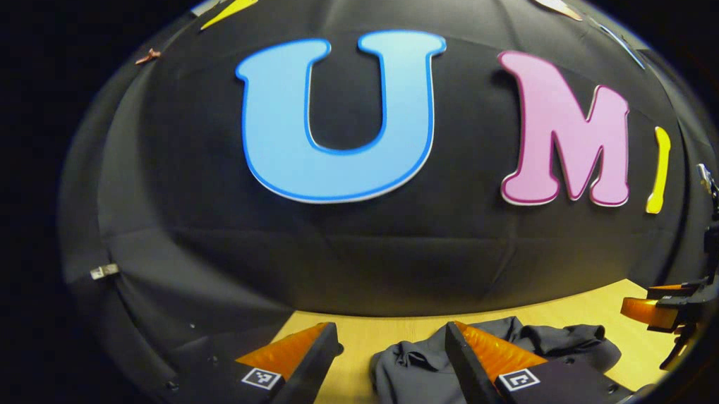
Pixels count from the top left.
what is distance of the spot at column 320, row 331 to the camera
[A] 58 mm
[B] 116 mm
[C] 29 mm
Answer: B
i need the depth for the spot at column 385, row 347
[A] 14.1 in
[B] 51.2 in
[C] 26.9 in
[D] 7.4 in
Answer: A
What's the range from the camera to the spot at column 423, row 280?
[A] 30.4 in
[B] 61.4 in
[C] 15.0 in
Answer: C
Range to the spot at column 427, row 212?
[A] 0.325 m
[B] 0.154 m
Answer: A
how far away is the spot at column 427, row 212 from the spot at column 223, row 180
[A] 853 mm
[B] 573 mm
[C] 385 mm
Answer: C
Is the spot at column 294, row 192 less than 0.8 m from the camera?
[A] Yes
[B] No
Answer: A
